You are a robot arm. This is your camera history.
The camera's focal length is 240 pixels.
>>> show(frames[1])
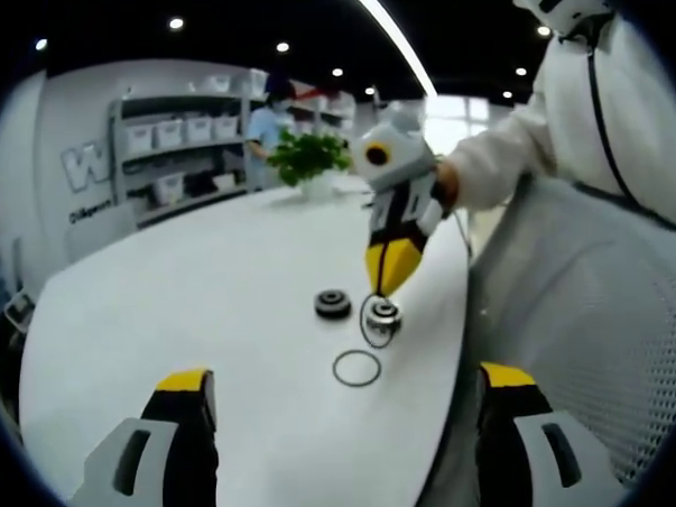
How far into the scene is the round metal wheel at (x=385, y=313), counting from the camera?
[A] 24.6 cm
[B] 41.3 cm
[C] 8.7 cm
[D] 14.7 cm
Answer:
A
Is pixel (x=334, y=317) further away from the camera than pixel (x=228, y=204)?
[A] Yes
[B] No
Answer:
B
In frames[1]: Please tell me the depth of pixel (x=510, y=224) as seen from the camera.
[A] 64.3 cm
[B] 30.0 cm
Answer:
B
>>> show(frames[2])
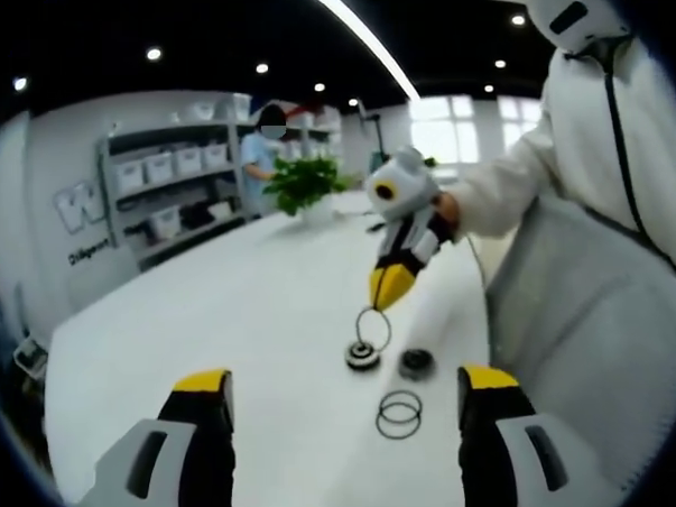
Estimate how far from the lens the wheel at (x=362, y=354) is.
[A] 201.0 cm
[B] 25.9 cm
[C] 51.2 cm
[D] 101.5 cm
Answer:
B
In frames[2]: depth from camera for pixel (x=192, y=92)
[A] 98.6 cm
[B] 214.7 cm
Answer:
B
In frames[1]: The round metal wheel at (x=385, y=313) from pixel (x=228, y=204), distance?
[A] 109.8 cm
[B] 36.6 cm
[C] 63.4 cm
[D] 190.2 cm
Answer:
A
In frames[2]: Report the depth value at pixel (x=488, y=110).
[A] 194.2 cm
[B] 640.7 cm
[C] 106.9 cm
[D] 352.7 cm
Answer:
D
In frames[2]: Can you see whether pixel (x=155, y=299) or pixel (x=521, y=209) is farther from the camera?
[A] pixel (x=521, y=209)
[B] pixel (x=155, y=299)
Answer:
B
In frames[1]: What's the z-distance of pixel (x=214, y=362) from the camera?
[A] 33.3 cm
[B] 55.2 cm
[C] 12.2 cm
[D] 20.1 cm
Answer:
D
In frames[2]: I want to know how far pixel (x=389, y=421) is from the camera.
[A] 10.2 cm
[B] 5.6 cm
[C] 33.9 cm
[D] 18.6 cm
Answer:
D
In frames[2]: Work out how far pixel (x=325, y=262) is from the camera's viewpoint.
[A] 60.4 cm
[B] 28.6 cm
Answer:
A
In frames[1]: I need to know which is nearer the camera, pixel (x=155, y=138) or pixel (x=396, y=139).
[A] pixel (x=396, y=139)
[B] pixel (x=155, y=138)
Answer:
A
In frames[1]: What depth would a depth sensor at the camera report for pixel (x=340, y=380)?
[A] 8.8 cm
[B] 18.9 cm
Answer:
B
